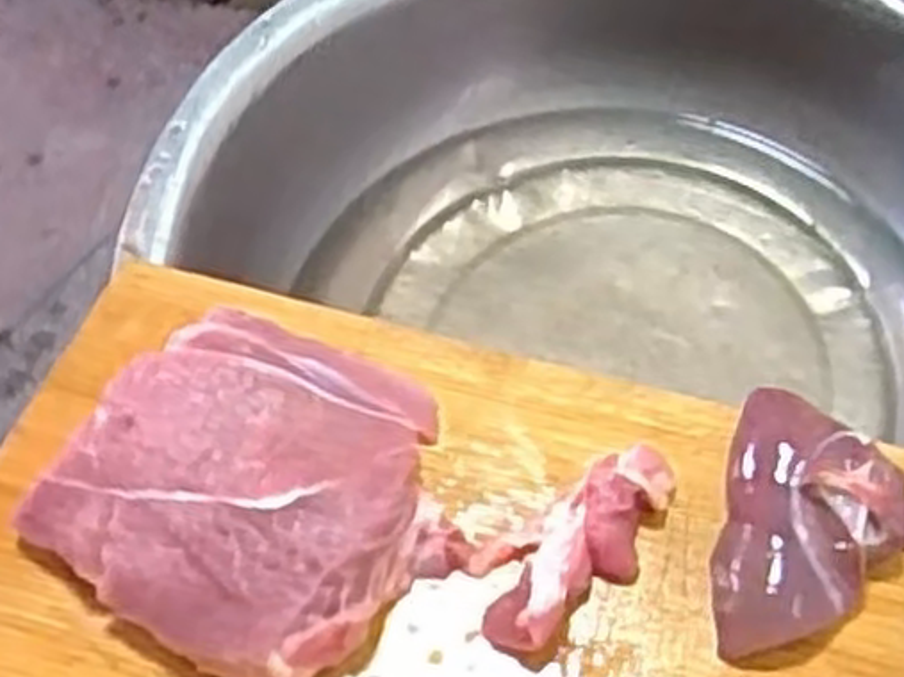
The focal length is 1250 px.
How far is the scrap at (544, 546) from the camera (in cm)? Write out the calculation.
Opposite edges: (414, 571), (676, 487)
Actual span ≈ 9.1 cm
Apparent span = √((676 - 414)² + (571 - 487)²) = 275 px
Distance = focal length · actual span / apparent span = 1250 · 9.1 / 275 = 41.4 cm
